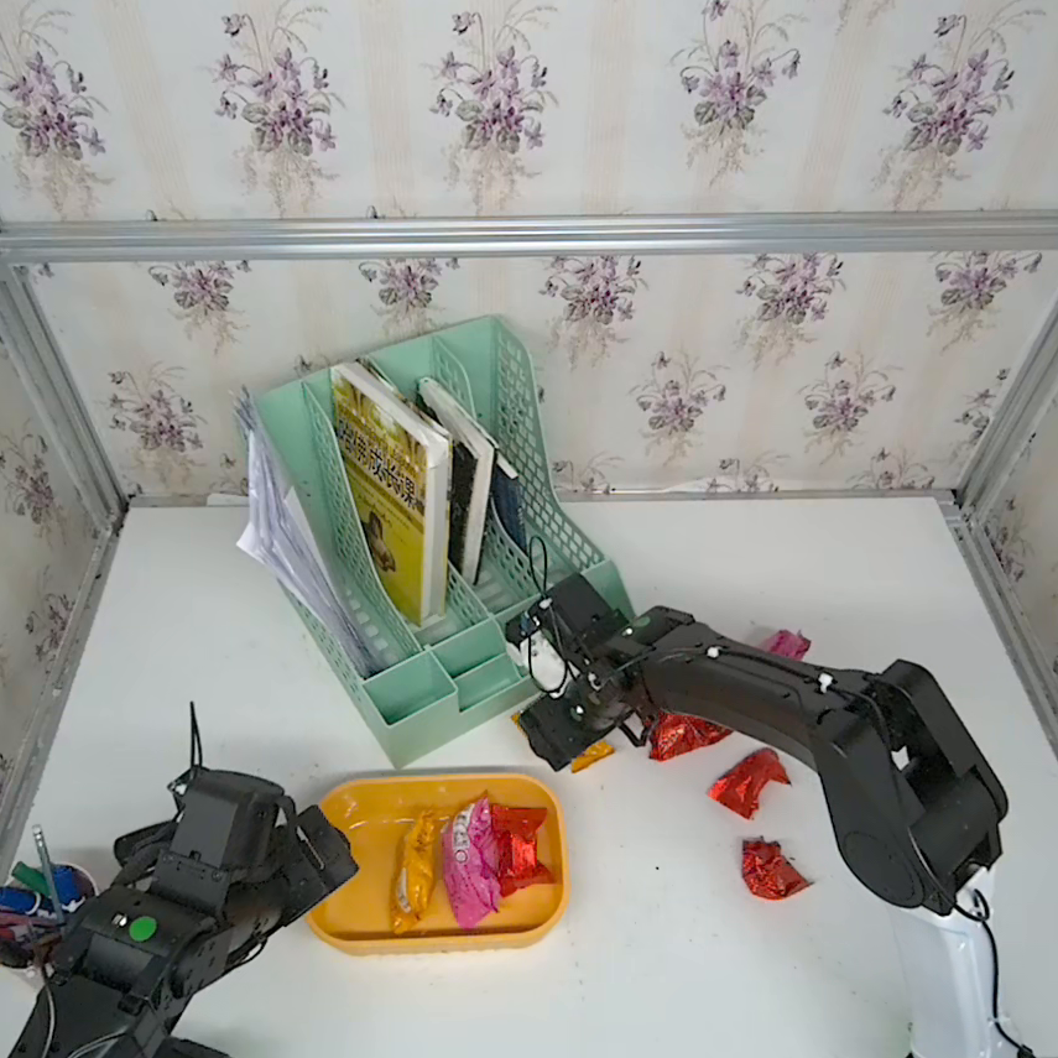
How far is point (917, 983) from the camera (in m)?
0.619
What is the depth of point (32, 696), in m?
1.077
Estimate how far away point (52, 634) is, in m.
1.126
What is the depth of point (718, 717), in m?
0.659
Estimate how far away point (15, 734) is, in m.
1.051
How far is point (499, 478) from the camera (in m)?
1.021
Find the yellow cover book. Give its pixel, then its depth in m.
(400, 462), 0.946 m
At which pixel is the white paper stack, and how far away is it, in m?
(272, 532), 0.796 m
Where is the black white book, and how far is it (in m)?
(470, 451), 0.982 m
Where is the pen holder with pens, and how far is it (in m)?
(40, 894), 0.782 m
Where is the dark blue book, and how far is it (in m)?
(510, 510), 1.058 m
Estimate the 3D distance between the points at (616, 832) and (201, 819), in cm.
46.7
